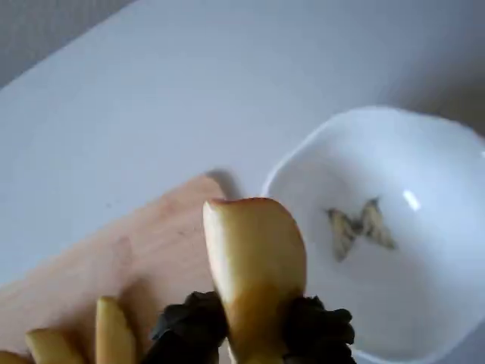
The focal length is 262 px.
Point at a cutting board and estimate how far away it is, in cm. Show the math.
Position in the image: (151, 258)
Opposite edges: (91, 236), (149, 334)
Size in pixels = sqrt((149 - 91)^2 + (334 - 236)^2) = 114 px
Actual size: about 10.4 cm
Depth = focal length * actual size / size in pixels = 262 * 10.4 / 114 = 23.9 cm
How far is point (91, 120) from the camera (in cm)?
27.9
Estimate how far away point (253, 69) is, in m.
0.255
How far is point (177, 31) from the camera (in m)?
0.281
